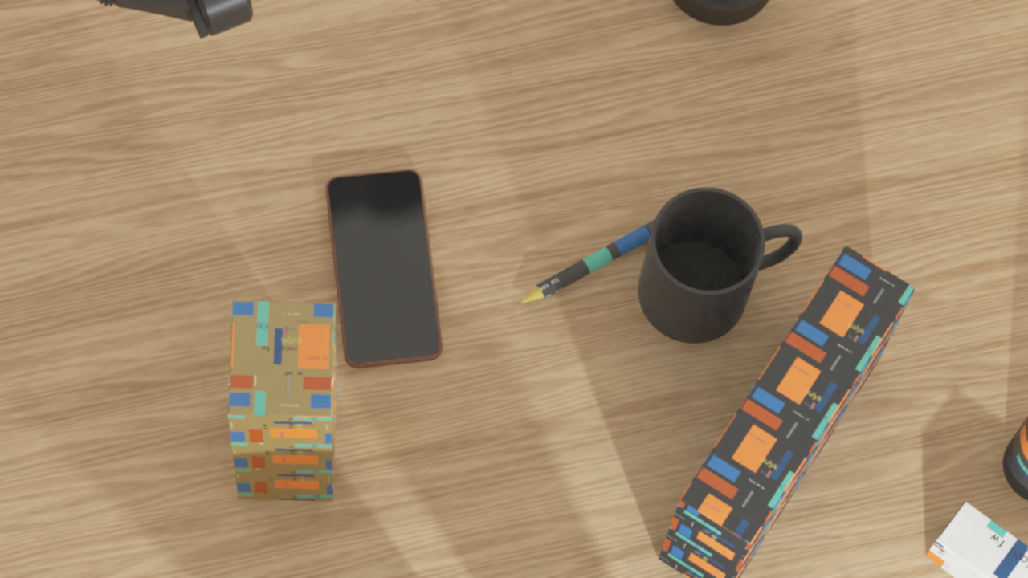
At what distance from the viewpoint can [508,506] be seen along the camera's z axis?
2338mm

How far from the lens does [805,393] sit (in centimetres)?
220.6

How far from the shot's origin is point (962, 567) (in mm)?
2308

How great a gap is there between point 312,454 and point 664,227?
0.32m

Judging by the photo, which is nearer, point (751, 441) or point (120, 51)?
point (751, 441)

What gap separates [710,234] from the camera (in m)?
2.39

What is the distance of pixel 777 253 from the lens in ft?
7.79

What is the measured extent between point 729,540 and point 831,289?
19.2cm

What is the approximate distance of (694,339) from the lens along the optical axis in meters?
2.38

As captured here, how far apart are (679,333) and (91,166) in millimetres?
460

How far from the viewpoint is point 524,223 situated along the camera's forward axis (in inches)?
94.95

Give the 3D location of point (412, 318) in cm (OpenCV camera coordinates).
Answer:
(-7.5, 2.2, 237.4)

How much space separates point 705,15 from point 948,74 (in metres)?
0.19

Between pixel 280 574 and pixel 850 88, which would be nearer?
pixel 280 574

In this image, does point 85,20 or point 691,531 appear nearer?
point 691,531

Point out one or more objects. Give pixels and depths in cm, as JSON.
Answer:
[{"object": "mug", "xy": [706, 259], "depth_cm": 240.5}]

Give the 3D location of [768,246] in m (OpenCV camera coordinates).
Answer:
(0.192, -0.032, 2.415)

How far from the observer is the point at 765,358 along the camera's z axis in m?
2.39
